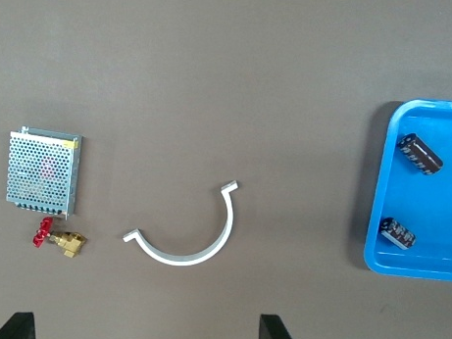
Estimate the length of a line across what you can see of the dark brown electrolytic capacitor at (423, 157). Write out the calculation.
Real size ~ 6.8 cm
Opposite edges: (403, 137), (436, 170)
Size in pixels = sqrt((436 - 403)**2 + (170 - 137)**2) = 47 px
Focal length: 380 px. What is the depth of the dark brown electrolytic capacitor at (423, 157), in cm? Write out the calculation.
Depth = focal length * real size / size in pixels = 380 * 6.8 / 47 = 55.0 cm
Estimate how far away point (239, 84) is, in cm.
56.6
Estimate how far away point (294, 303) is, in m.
0.634
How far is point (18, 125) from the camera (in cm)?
60.3
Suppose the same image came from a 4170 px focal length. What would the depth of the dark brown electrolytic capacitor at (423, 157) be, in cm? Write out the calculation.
Depth = focal length * real size / size in pixels = 4170 * 6.8 / 47 = 603.3 cm
